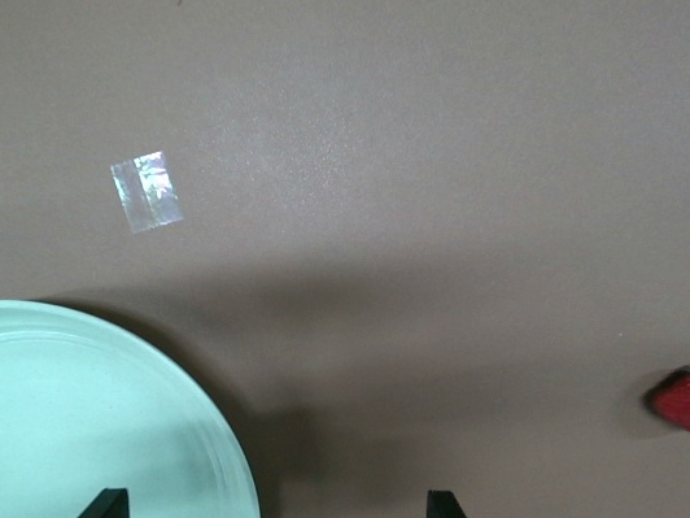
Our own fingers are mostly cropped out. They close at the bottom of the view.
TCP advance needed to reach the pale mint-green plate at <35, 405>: 0.06 meters
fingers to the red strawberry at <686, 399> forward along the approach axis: 0.06 meters
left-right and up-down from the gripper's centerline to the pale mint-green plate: left: 0.11 meters, then up: 0.01 meters
